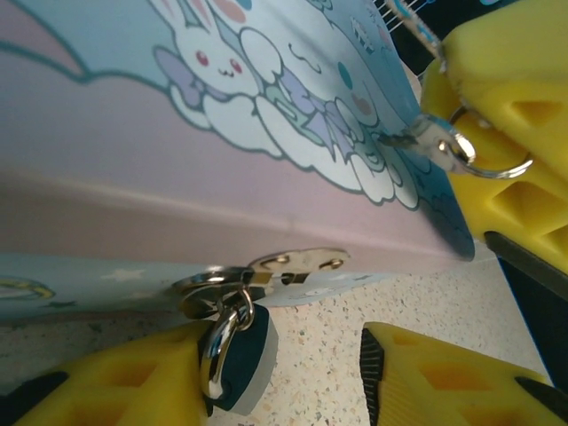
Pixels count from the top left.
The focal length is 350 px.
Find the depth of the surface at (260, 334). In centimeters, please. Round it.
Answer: Somewhere near 8 cm.
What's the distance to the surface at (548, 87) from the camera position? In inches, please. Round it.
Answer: The depth is 2 in.
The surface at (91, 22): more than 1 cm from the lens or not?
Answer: Yes
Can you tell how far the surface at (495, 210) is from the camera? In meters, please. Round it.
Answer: 0.07 m or so.
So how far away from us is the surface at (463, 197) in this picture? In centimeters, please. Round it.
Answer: Estimated at 7 cm.
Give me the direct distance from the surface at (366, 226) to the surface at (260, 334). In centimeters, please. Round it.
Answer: The distance is about 4 cm.
